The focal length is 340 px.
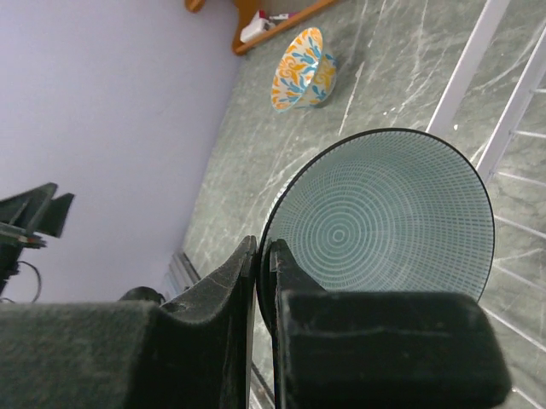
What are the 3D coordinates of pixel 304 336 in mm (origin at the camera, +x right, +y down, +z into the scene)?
(2, 13, 31)

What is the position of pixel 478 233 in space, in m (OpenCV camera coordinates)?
(0.092, 0.015, 0.153)

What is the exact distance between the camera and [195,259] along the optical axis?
2.528 feet

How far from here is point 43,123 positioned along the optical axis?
714 millimetres

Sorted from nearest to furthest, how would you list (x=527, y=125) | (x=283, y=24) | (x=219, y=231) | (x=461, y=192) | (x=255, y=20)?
1. (x=461, y=192)
2. (x=527, y=125)
3. (x=283, y=24)
4. (x=219, y=231)
5. (x=255, y=20)

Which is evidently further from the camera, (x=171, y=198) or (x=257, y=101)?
(x=171, y=198)

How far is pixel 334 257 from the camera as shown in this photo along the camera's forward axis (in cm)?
16.6

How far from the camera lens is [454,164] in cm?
14.5

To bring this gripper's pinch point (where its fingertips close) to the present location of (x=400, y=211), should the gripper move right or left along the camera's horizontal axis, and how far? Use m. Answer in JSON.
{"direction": "right", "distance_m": 0.062}

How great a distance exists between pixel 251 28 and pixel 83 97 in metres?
0.403

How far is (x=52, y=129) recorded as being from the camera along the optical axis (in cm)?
72.4

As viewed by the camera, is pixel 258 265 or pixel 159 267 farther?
pixel 159 267

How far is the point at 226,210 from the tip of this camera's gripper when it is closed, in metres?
0.549

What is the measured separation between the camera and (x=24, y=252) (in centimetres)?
75.0

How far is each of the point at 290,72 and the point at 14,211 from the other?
0.449 m

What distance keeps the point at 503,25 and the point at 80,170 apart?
81.5 centimetres

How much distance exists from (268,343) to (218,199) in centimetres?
70.5

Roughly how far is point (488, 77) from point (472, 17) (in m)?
0.072

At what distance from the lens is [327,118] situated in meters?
0.465

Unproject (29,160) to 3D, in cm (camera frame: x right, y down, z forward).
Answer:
(-54.0, -9.0, 71.6)

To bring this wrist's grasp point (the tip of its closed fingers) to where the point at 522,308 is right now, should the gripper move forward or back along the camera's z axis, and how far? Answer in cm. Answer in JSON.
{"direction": "forward", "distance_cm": 6.8}

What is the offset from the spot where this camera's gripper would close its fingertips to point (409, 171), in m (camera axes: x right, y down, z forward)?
(0.063, -0.031, 0.003)

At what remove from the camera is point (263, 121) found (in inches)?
25.45

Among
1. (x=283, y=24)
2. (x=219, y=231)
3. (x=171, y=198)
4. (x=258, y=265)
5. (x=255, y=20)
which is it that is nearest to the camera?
(x=258, y=265)

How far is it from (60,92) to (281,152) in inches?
20.86

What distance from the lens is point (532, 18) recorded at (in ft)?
0.855
